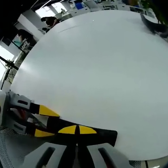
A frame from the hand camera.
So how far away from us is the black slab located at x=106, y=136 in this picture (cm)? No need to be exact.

around 10 cm

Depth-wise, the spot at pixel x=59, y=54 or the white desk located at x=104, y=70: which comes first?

the white desk located at x=104, y=70

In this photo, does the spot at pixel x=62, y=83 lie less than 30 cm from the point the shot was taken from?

yep

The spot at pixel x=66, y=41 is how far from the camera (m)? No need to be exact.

around 0.31 m

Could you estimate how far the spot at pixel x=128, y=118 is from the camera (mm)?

around 106 mm

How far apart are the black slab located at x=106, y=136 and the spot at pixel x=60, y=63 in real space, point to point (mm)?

around 248 mm

